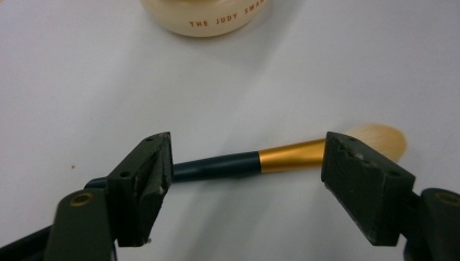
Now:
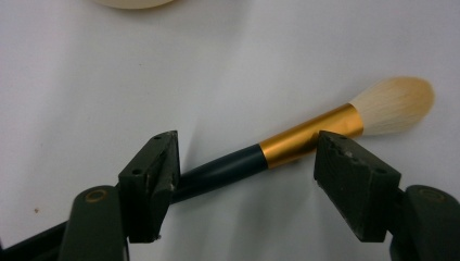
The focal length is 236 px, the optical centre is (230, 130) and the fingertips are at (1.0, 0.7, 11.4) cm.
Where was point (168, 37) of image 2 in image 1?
[207, 60]
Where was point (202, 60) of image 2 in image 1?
[228, 81]
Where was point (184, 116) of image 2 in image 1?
[203, 123]
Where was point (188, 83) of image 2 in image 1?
[213, 98]
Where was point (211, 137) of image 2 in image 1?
[222, 141]
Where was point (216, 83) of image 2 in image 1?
[235, 101]
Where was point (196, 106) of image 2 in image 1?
[215, 116]
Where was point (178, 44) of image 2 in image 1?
[213, 66]
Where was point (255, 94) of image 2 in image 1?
[264, 114]
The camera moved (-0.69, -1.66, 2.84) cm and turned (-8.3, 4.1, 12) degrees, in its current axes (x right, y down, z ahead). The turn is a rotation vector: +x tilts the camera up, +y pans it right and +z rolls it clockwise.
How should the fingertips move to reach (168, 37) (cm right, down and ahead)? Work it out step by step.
In image 1: (207, 60)
Lens distortion: small
Without the rotation = (207, 60) rotated by (8.3, -4.1, -12) degrees = (169, 29)
Parallax in y = 29 − 37 = -8 px, too small to triangulate
Estimated depth ≈ 13.4 cm
Right of the camera = (x − centre x) × depth ÷ focal length = (168 − 230) × 13.4 ÷ 236 = -3.5 cm
Down from the camera = (y − centre y) × depth ÷ focal length = (37 − 130) × 13.4 ÷ 236 = -5.3 cm
From the fingertips = (right, down, depth) − fingertips = (-3.5, -5.3, 13.4) − (1.0, 0.7, 11.4) = (-4.5, -6.0, 2.0) cm
Between the fingers? no
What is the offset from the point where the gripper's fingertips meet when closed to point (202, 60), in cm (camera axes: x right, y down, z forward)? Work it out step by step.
In image 1: (228, 81)
Lens distortion: small
Without the rotation = (228, 81) rotated by (8.3, -4.1, -12) degrees = (196, 47)
Parallax in y = 47 − 60 = -13 px
Pixels from centre = 47 − 130 = -83 px
Depth = (focal length × move down − pixels from centre × move ahead) ÷ parallax = (236 × (-1.66) − (-83) × 2.84) ÷ (-13) = (-391.76 − (-235.72)) ÷ (-13) = -156.04 ÷ (-13) = 12.0 cm
Right of the camera = (x − centre x) × depth ÷ focal length = (202 − 230) × 12.0 ÷ 236 = -1.4 cm
Down from the camera = (y − centre y) × depth ÷ focal length = (60 − 130) × 12.0 ÷ 236 = -3.6 cm
From the fingertips = (right, down, depth) − fingertips = (-1.4, -3.6, 12.0) − (1.0, 0.7, 11.4) = (-2.4, -4.3, 0.6) cm
Between the fingers? no
